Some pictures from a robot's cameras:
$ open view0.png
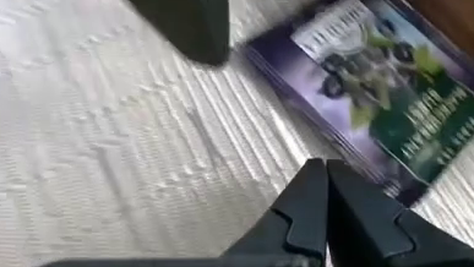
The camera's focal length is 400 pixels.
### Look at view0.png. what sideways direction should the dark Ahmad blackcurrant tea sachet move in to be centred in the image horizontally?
left

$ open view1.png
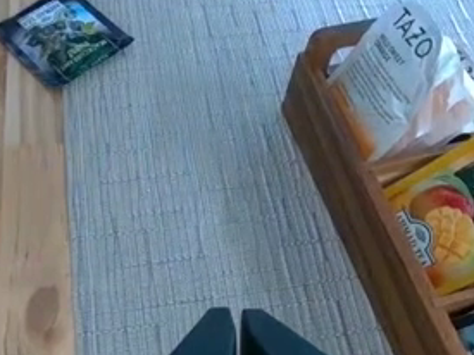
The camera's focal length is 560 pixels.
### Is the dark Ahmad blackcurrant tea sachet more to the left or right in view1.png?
left

